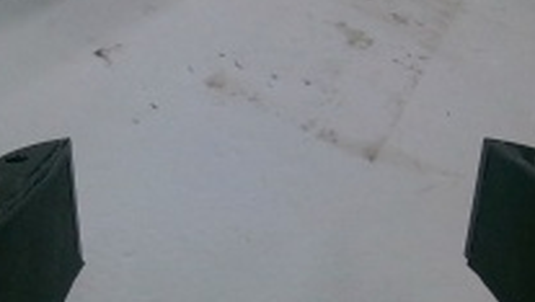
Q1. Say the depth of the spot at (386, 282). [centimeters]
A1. 17.9 centimeters

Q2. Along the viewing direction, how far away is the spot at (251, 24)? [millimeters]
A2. 265 millimeters

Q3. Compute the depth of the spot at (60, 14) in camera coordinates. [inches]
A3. 9.9 inches

